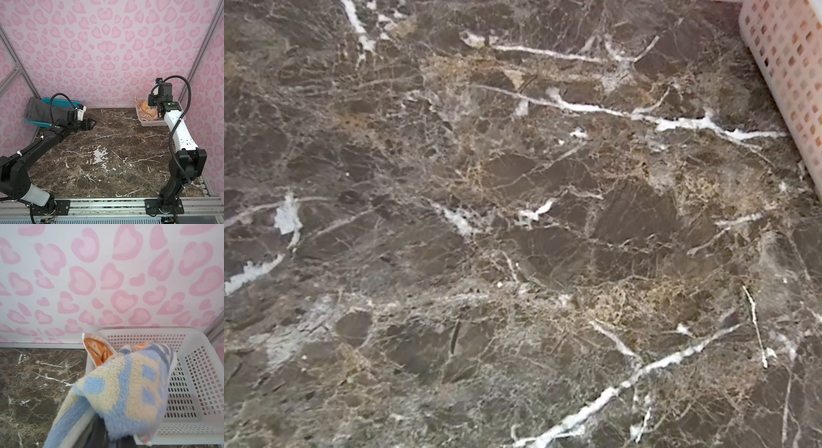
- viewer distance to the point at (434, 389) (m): 0.299
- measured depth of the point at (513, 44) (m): 0.409
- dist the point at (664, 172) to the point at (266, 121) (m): 0.245
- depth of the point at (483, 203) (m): 0.352
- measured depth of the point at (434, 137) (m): 0.361
